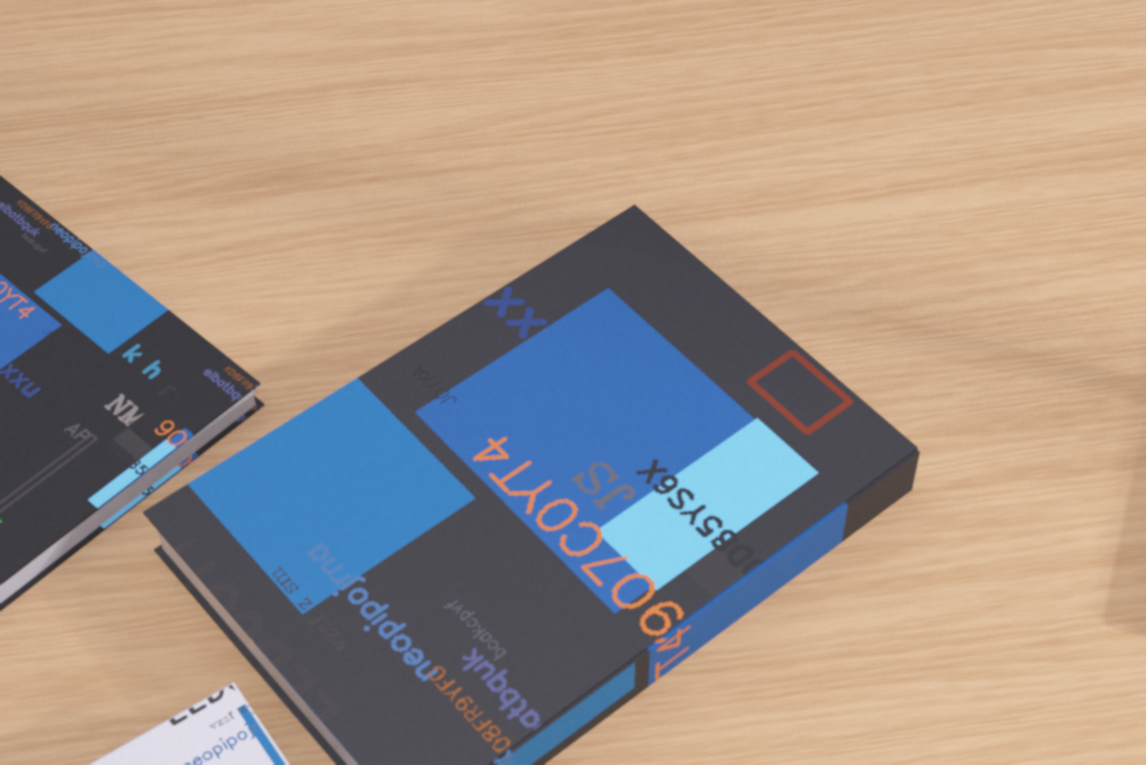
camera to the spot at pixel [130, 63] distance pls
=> 686 millimetres
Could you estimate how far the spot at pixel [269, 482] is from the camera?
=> 559 millimetres
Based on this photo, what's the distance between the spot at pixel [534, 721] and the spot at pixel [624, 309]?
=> 134 millimetres
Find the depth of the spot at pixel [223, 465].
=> 563 millimetres
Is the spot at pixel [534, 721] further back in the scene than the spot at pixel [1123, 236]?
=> No
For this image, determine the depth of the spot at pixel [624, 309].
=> 595 millimetres
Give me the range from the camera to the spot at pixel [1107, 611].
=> 555 millimetres
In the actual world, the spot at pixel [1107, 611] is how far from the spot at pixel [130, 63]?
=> 355 millimetres
